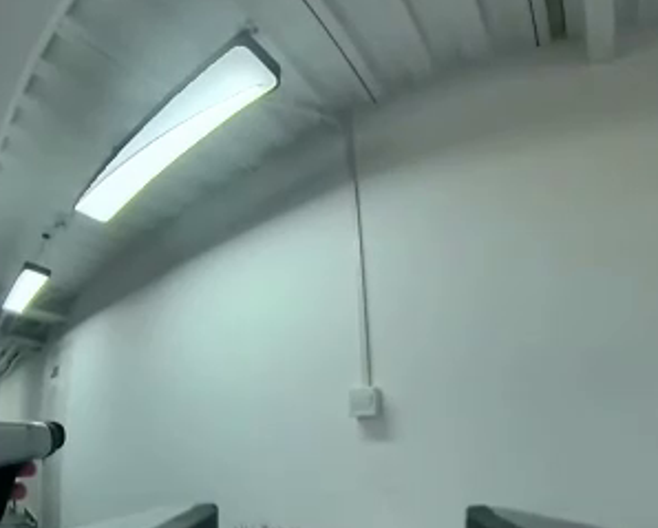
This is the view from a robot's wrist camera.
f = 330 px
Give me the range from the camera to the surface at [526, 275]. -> About 84.1 cm.
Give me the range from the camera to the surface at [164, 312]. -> About 179.7 cm.
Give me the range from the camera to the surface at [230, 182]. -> About 188.9 cm.
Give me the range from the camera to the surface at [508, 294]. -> About 84.7 cm.
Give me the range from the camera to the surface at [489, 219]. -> About 96.8 cm.
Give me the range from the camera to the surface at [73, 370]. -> About 247.8 cm.
